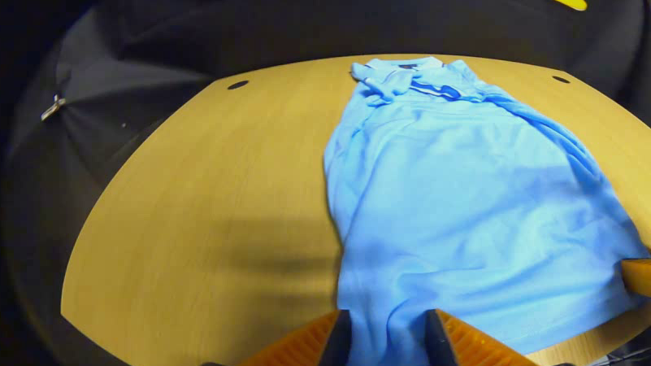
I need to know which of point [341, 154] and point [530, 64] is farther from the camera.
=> point [530, 64]
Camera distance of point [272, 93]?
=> 18.3 in
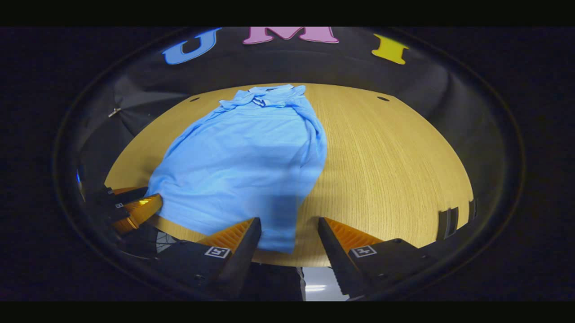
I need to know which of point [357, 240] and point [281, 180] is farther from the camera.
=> point [281, 180]
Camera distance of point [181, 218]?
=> 5.7 in
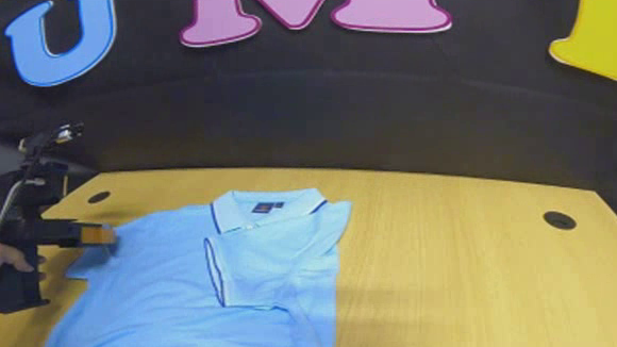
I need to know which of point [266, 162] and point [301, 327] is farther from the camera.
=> point [266, 162]
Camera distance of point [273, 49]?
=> 19.0 in
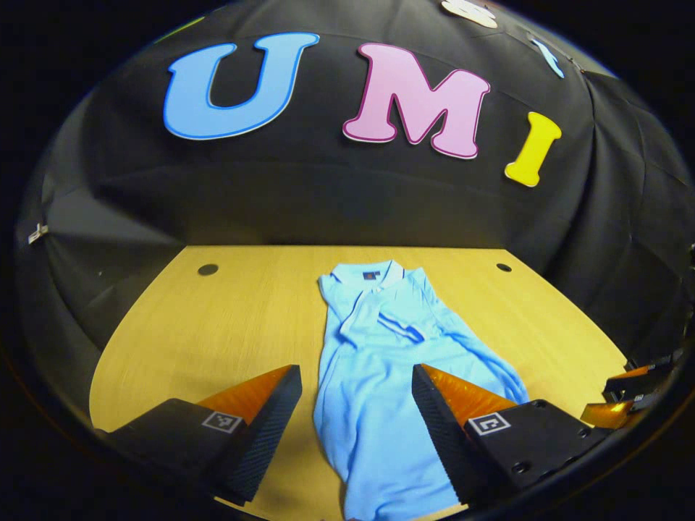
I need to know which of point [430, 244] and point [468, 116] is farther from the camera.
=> point [430, 244]
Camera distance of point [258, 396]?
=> 3.8 in
